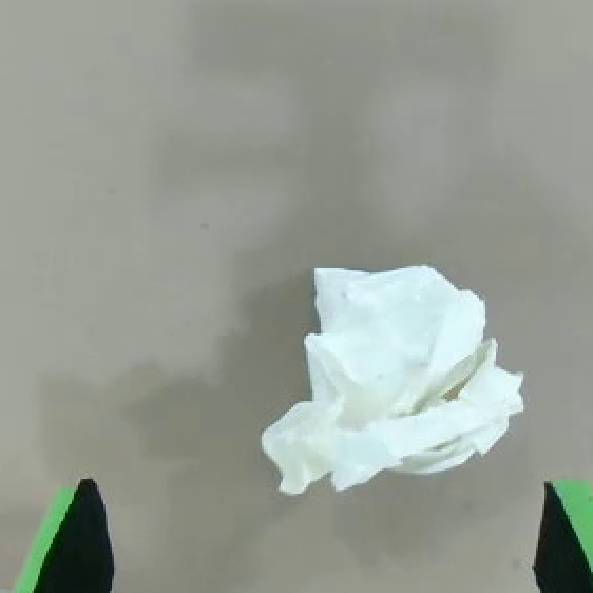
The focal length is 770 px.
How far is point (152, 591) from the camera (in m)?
0.21
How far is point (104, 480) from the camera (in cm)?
20.2
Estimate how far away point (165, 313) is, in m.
0.20
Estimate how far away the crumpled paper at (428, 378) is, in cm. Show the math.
Physical size ~ 4.8 cm
Edges: (309, 381), (522, 376)
Size in the image = sqrt((522 - 309)**2 + (381 - 376)**2) = 213 px
Distance = focal length * physical size / size in the image = 770 * 4.8 / 213 = 17.4 cm
